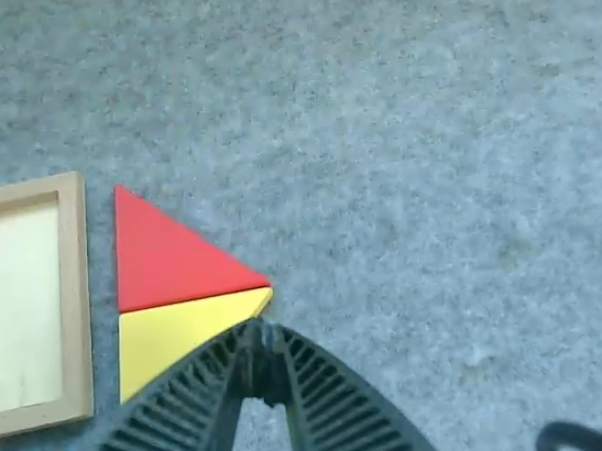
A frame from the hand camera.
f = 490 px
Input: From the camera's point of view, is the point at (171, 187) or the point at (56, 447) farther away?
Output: The point at (171, 187).
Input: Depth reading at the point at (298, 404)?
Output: 9.4 centimetres.
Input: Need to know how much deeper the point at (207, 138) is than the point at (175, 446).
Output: 17.9 centimetres.
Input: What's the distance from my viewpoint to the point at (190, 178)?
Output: 25.2 centimetres.
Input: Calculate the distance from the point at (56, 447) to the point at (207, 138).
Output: 15.9 centimetres.
